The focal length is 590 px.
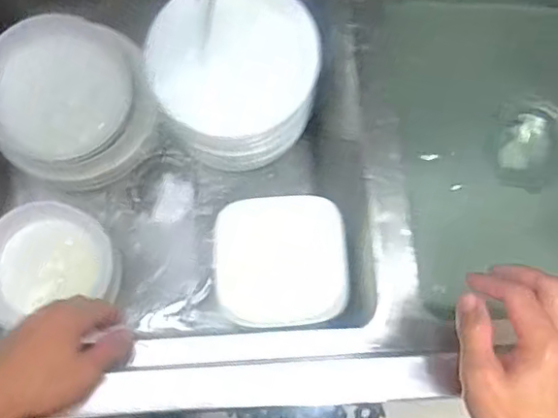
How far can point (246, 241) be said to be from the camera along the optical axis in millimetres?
688

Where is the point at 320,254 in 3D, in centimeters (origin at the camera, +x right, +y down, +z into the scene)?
(4.8, 5.3, 68.4)

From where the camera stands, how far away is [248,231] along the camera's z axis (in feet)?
2.255

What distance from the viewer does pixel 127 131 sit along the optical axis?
0.843 metres

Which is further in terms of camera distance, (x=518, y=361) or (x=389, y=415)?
(x=389, y=415)

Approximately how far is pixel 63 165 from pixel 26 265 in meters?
0.172

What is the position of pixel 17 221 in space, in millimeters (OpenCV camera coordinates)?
(-356, 17, 776)

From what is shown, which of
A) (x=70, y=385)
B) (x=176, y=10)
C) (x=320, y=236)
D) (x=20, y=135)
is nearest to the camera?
(x=70, y=385)

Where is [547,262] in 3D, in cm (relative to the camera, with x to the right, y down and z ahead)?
(41.7, 8.3, 94.7)

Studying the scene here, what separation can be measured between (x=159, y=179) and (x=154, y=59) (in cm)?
23.4

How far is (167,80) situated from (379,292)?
39.9 centimetres

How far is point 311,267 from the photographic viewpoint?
0.685 m

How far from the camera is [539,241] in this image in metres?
0.961

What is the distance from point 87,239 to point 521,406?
581 mm

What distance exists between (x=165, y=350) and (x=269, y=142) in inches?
15.14

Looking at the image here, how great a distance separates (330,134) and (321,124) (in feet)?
0.064

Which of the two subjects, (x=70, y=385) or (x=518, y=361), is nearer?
(x=518, y=361)

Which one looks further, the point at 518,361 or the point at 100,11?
the point at 100,11

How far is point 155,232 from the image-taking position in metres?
0.906

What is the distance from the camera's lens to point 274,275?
2.260 feet

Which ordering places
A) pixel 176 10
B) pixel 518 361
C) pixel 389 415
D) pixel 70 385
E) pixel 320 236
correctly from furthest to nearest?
pixel 389 415 → pixel 176 10 → pixel 320 236 → pixel 70 385 → pixel 518 361

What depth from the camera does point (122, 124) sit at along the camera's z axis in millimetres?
842

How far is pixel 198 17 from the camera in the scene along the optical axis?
0.757m
